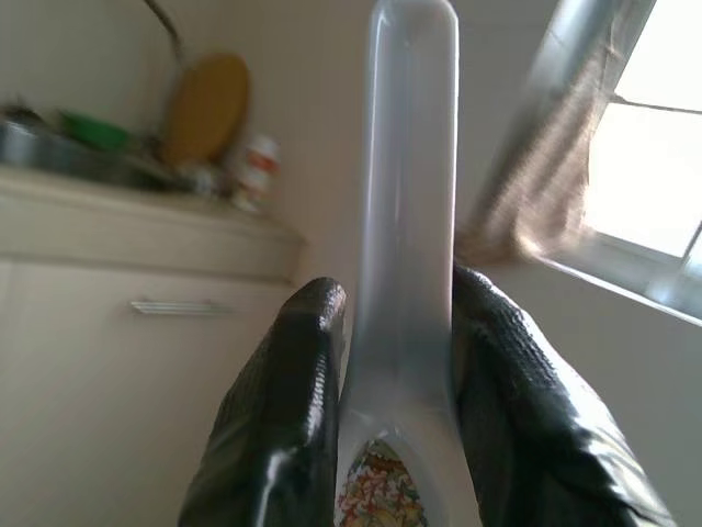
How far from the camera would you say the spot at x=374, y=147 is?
9.1 cm

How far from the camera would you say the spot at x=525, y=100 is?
51.2 cm

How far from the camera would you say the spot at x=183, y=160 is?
91.5 cm

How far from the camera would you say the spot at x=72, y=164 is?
82.6 cm

